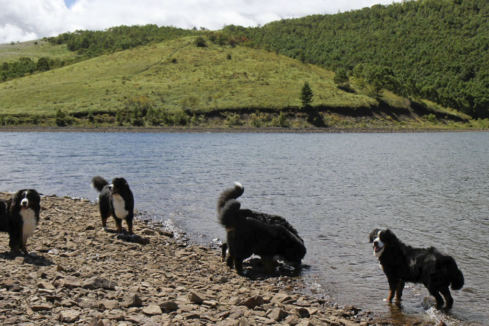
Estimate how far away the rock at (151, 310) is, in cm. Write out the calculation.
Edges: (142, 311), (161, 309)
Real span ≈ 27.7 cm
Span in the image = √((161 - 142)² + (311 - 309)²) = 19 px
Focal length ≈ 430 px
Depth = focal length × real span / span in the image = 430 × 27.7 / 19 = 626.9 cm
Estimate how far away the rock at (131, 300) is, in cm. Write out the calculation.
Edges: (121, 303), (142, 303)
Real span ≈ 31.7 cm
Span in the image = 142 - 121 = 21 px
Depth = focal length × real span / span in the image = 430 × 31.7 / 21 = 649.1 cm
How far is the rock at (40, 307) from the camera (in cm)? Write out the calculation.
Edges: (30, 307), (52, 306)
Real span ≈ 31.7 cm
Span in the image = √((52 - 30)² + (307 - 306)²) = 22 px
Depth = focal length × real span / span in the image = 430 × 31.7 / 22 = 619.6 cm
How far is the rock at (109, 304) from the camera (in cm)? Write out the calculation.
Edges: (98, 305), (118, 303)
Real span ≈ 30.4 cm
Span in the image = √((118 - 98)² + (305 - 303)²) = 20 px
Depth = focal length × real span / span in the image = 430 × 30.4 / 20 = 653.6 cm
